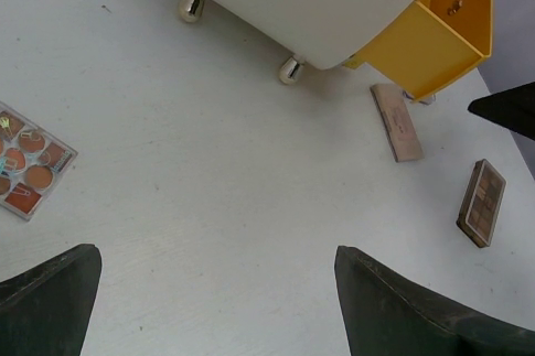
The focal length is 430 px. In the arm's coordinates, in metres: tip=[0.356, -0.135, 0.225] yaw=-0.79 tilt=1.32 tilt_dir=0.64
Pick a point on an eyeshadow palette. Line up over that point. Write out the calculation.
Eyeshadow palette: pixel (10, 159)
Where the gripper would land: (94, 324)
Offset right in the image ≈ -0.078 m
Offset up in the image ≈ 0.115 m
Image right, in the arm's axes = (cos(yaw), sin(yaw)) = (cos(-0.79), sin(-0.79)) = (0.704, -0.710)
Image up, in the arm's axes = (-sin(yaw), cos(yaw)) = (0.710, 0.704)
Move = offset right * image right + offset up * image up = -0.078 * (0.704, -0.710) + 0.115 * (0.710, 0.704) = (0.027, 0.136) m
Target = tip + move = (0.356, -0.135) + (0.027, 0.136) = (0.383, 0.001) m
Distance to move = sqrt(0.027^2 + 0.136^2) = 0.139 m
Already lined up (within 0.02 m)? 0.139 >= 0.02, so no
